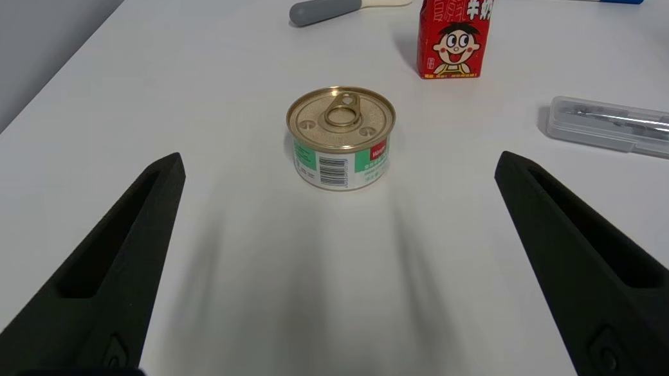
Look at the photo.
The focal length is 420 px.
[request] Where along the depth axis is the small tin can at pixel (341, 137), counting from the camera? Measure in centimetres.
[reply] I'd estimate 24.1 cm.
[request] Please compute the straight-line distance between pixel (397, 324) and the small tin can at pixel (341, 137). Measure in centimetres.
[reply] Looks like 10.6 cm.
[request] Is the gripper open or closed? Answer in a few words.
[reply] It is open.
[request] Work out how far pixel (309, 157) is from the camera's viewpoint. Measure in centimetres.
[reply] About 24.9 cm from the camera.
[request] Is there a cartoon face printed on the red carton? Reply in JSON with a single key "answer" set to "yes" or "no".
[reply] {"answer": "yes"}
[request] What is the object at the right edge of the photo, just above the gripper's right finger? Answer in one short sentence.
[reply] It is a clear plastic case.
